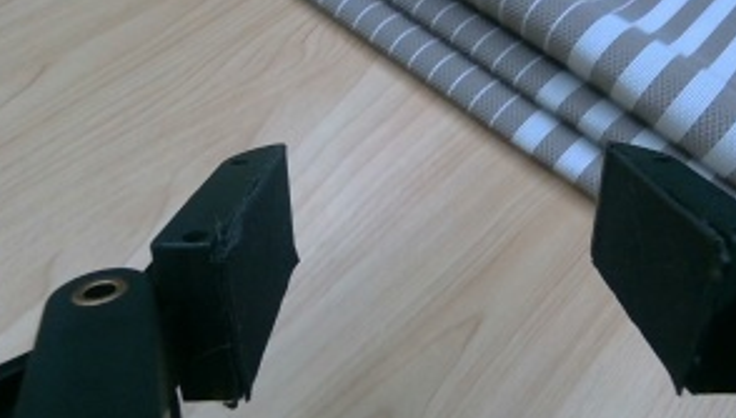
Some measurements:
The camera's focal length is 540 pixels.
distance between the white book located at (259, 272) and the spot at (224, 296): White book not visible
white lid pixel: Not visible
